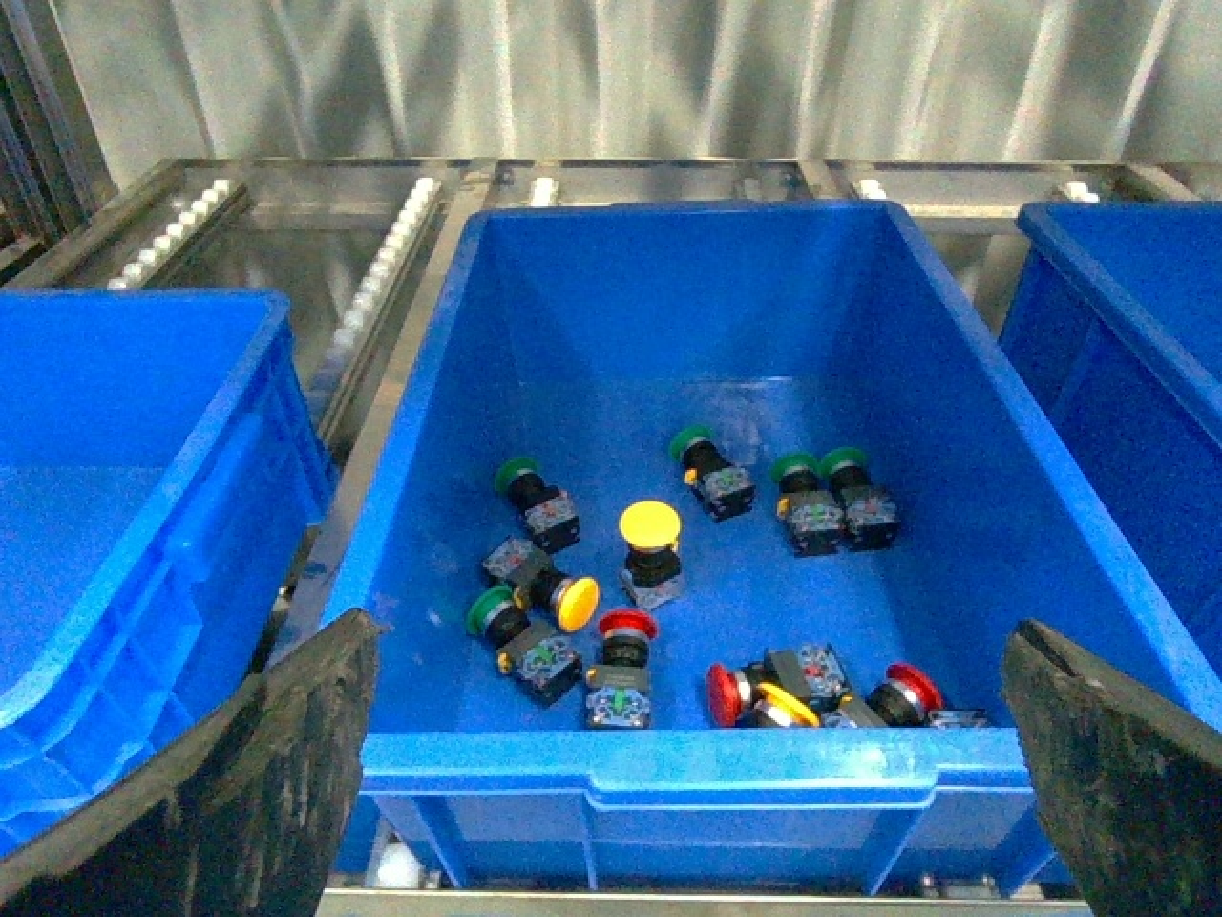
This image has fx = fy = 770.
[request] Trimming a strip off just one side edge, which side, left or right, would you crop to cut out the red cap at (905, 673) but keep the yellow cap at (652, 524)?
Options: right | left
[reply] right
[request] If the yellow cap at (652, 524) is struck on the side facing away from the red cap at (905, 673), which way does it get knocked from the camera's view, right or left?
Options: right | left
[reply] right
